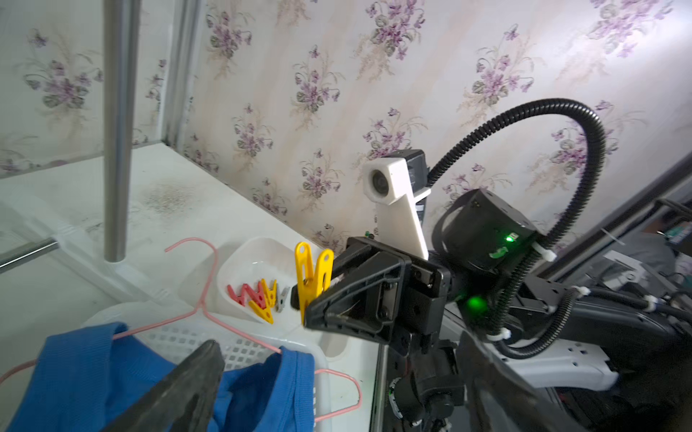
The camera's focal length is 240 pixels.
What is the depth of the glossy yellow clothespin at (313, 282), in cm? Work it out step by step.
Physical size ~ 2.2 cm
Edge pixels: (297, 282), (330, 282)
Apparent size = 330 - 297 = 33 px
Depth = focal length * physical size / apparent size = 240 * 2.2 / 33 = 16.0 cm
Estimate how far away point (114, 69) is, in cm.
20.9
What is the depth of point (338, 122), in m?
0.594
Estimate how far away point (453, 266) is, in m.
0.238
